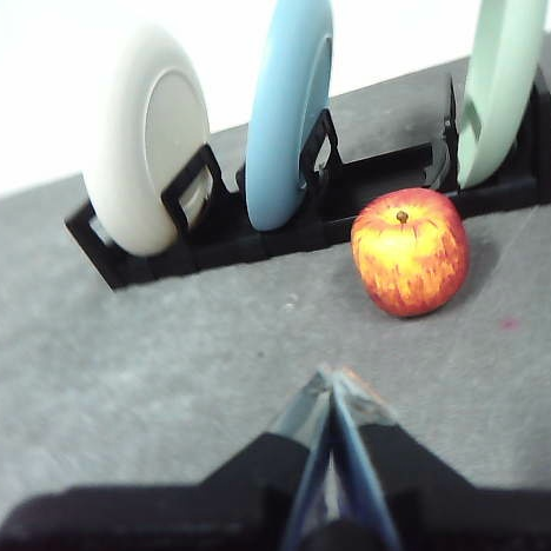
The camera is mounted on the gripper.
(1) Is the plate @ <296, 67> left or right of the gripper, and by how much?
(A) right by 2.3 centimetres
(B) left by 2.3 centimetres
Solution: (B) left by 2.3 centimetres
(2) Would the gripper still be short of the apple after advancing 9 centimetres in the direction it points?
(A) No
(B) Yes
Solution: (B) Yes
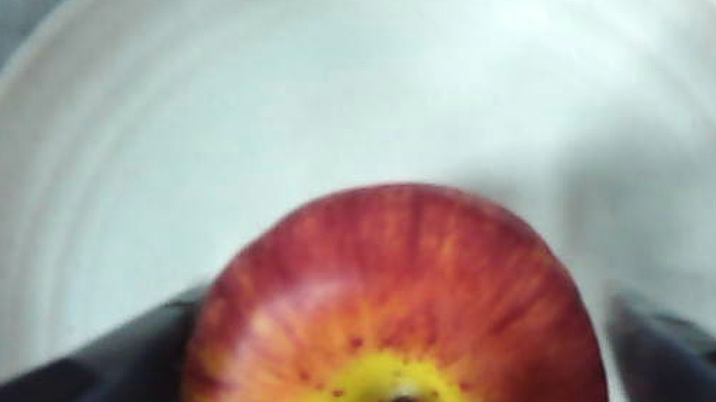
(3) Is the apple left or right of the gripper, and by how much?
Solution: Left by 0.2 centimetres.
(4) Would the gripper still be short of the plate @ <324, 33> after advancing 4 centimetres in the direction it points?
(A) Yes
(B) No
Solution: (A) Yes
